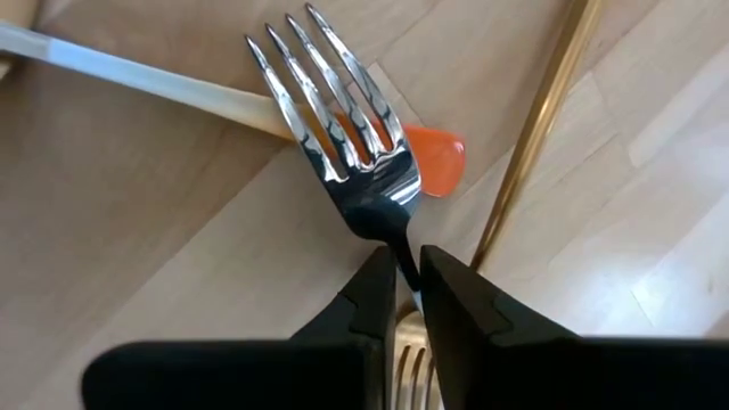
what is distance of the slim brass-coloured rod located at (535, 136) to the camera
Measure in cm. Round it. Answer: It's about 11cm away.
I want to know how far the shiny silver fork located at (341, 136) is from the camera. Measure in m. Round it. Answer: 0.08m or so.
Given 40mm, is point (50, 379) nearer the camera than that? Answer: no
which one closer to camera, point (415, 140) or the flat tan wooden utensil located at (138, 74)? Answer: I'd say the flat tan wooden utensil located at (138, 74).
